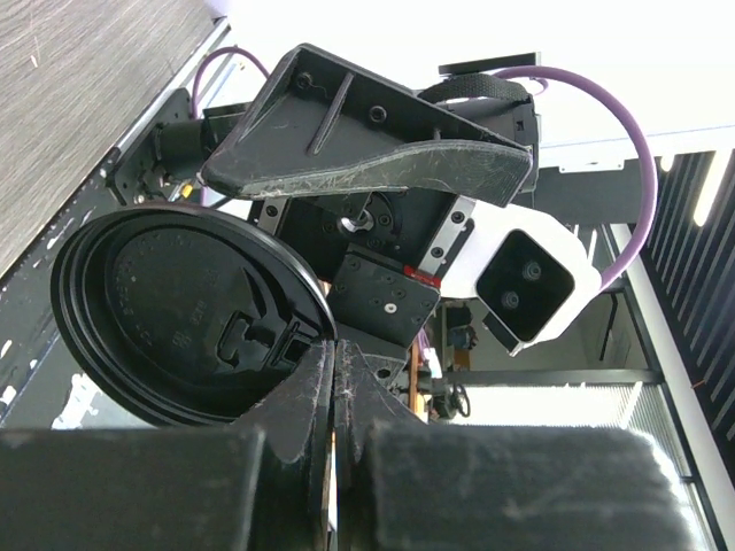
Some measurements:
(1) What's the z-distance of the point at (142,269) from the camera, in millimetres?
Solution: Depth: 148 millimetres.
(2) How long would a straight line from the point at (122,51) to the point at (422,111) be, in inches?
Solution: My estimate is 17.5 inches.
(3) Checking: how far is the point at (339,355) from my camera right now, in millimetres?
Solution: Roughly 118 millimetres.
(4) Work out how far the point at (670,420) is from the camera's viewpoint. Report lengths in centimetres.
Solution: Estimated at 433.0 centimetres.
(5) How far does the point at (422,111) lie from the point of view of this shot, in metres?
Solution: Around 0.187 metres.
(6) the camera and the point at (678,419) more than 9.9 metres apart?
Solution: no
